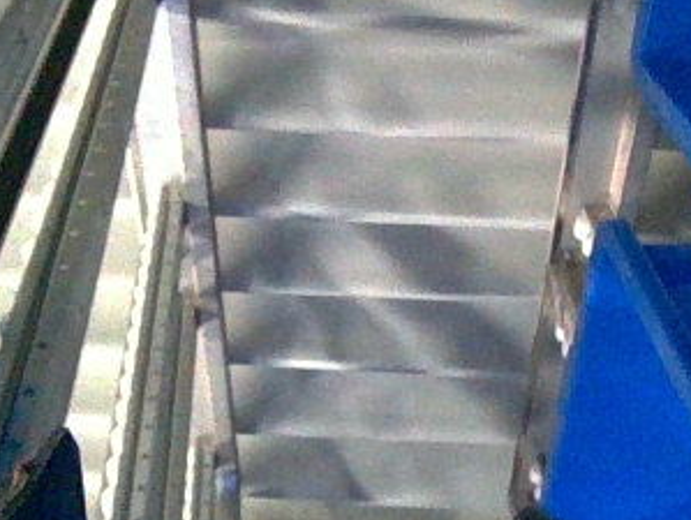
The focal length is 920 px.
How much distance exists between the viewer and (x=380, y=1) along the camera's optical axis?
1.007 metres

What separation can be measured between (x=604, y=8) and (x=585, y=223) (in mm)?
251

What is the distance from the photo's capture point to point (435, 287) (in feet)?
4.051

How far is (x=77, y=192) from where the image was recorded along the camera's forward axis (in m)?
0.610

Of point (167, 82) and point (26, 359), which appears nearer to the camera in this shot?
point (26, 359)

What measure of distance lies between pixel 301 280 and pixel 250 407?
23.3 centimetres

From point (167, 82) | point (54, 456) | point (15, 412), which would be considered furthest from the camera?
point (167, 82)

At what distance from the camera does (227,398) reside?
127.3cm

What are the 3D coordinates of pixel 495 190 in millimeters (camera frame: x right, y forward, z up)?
(188, 1147, 86)

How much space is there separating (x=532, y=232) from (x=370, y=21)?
1.148 ft

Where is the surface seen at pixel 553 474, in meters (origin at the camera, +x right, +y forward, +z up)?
(0.160, 0.700, -0.166)

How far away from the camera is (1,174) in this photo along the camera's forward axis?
0.482 meters

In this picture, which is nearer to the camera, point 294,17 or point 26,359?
point 26,359

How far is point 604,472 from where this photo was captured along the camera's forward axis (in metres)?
0.692

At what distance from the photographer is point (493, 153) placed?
1.116 meters

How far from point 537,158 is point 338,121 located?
0.246 m

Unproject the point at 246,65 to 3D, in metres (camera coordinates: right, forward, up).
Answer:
(-0.111, 1.050, 0.219)

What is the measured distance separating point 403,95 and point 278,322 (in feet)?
1.207

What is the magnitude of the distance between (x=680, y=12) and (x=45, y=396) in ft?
1.240

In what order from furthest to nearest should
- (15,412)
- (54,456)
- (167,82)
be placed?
(167,82), (15,412), (54,456)

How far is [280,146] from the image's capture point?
1113mm

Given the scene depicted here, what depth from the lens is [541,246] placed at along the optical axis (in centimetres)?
119.5
